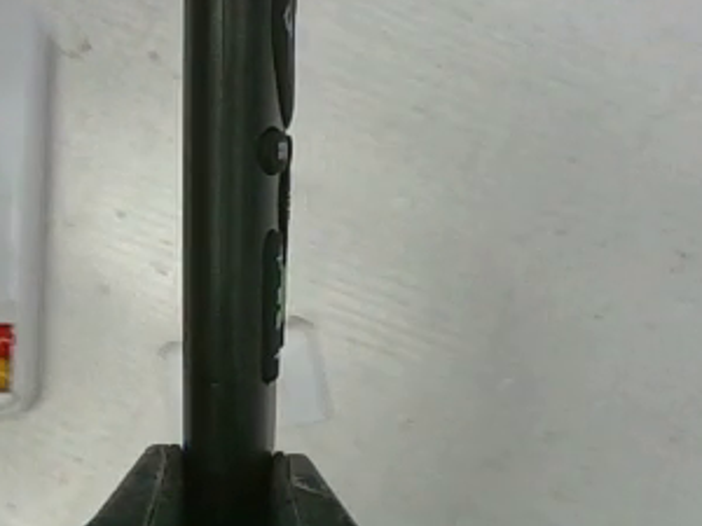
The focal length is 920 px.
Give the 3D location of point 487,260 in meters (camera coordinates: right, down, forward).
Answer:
(0.042, 0.000, 0.296)

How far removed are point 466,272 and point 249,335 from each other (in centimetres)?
17.7

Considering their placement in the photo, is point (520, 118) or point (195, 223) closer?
point (195, 223)

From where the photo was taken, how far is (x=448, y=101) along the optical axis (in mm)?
305

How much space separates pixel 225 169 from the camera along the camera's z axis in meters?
0.122

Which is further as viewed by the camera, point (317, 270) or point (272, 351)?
point (317, 270)

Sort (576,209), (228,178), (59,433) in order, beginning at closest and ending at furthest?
(228,178) → (59,433) → (576,209)

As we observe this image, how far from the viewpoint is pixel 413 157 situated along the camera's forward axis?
0.989 ft

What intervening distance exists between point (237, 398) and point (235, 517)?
1.8 centimetres

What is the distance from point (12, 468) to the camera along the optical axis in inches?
10.93

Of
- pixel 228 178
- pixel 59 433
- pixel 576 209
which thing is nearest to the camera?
pixel 228 178

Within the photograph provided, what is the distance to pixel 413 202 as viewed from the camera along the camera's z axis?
0.299m

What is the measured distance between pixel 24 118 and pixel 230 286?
20.1 cm

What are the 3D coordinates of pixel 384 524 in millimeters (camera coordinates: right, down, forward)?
(10, 80, 280)

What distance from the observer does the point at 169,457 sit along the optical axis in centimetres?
13.3

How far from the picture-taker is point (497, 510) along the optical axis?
28.2 cm

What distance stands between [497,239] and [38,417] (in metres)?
0.155

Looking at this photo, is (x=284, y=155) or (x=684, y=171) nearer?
(x=284, y=155)

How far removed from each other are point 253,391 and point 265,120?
3.7 cm

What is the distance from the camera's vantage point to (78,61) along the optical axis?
303 mm

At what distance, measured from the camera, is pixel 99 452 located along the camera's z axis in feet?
0.918

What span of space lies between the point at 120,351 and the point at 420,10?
0.146 metres

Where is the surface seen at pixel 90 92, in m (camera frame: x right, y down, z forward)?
(-0.086, -0.056, 0.302)
